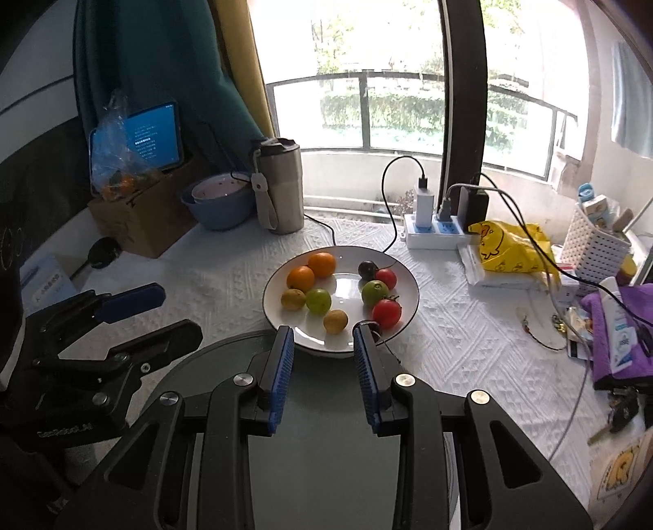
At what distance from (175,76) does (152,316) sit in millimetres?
526

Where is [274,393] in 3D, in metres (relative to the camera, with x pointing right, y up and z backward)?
(-0.016, -0.042, -0.074)

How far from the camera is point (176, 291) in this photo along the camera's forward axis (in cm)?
34.7

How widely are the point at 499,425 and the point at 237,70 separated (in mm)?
501

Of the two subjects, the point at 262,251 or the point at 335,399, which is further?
the point at 262,251

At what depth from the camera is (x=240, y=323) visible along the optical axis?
0.969 feet

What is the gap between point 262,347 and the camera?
0.863 feet

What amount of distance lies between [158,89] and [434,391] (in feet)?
2.318

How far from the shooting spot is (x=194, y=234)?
0.481 metres

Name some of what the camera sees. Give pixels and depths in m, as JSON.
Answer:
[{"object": "blue-lit tablet screen", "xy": [153, 138], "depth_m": 0.423}]

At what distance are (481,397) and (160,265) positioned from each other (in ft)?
1.635

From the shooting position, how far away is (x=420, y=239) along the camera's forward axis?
1.220ft

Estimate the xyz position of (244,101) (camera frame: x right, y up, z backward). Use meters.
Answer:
(-0.135, 0.285, -0.350)

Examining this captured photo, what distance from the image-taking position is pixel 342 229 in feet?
1.473

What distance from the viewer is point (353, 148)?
1.779 m

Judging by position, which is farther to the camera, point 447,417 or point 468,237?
point 468,237

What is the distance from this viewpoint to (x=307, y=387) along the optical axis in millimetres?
222

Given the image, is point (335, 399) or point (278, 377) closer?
point (278, 377)
